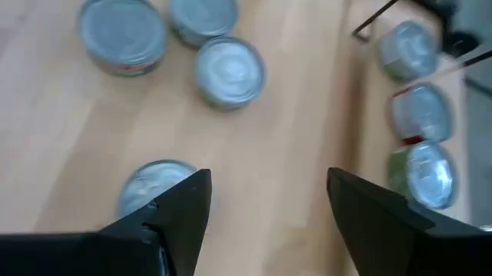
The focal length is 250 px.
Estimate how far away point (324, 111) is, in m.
0.367
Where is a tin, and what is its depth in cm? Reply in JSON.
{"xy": [121, 27], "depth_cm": 26.2}
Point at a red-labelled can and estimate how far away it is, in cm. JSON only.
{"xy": [420, 114], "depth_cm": 32.4}
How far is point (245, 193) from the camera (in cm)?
30.1
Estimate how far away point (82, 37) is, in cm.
24.4
